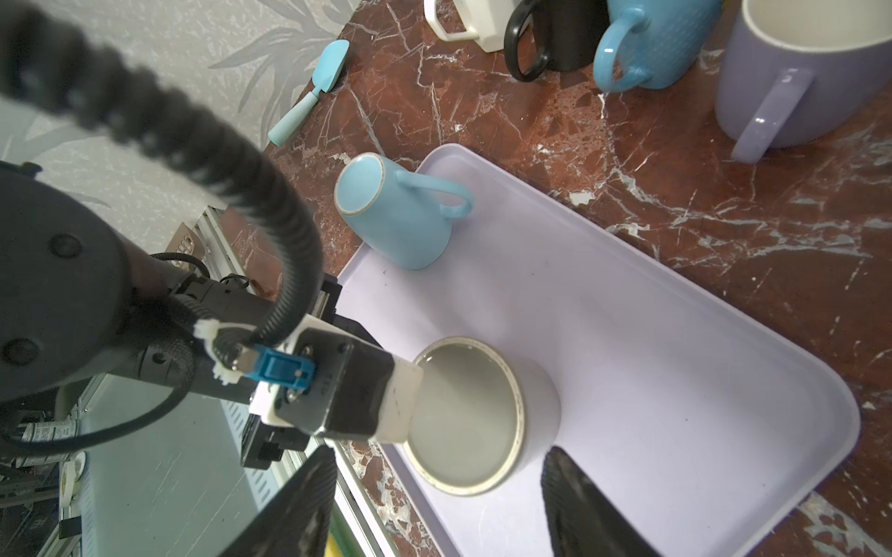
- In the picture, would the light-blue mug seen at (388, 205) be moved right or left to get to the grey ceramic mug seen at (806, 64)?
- Right.
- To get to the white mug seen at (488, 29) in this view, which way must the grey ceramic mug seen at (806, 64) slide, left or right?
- Left.
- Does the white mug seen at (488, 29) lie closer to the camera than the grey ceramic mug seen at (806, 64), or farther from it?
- Farther.
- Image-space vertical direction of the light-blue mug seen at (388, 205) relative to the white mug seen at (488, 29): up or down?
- Down.
